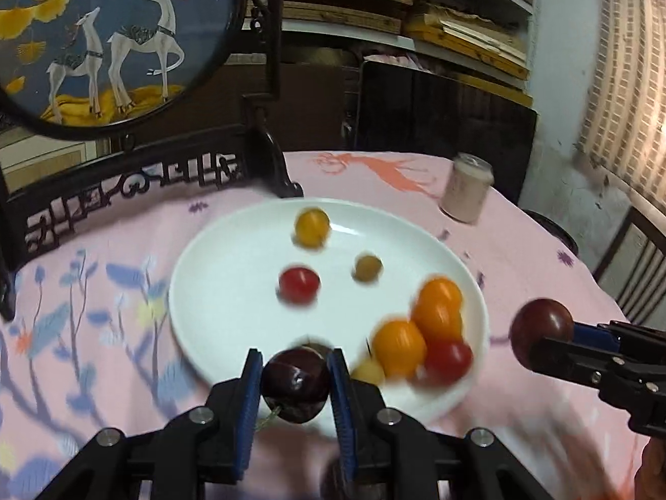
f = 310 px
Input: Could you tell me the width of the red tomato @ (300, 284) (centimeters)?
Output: 3.2 centimeters.
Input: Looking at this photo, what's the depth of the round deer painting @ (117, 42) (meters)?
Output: 0.207 meters.
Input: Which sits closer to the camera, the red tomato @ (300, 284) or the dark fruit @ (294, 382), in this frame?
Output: The dark fruit.
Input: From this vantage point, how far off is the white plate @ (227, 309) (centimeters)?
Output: 24.1 centimeters.
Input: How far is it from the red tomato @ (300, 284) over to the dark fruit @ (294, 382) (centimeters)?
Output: 13.8 centimeters.
